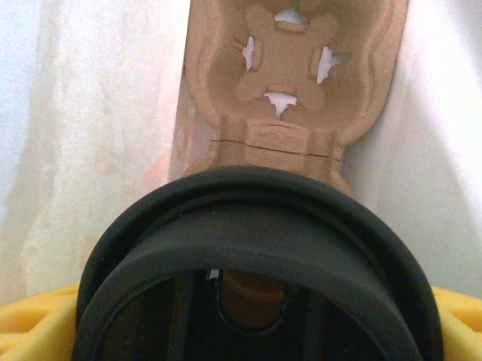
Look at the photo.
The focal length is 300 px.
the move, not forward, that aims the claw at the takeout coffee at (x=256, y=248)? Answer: right by 0.1 centimeters and up by 4.0 centimeters
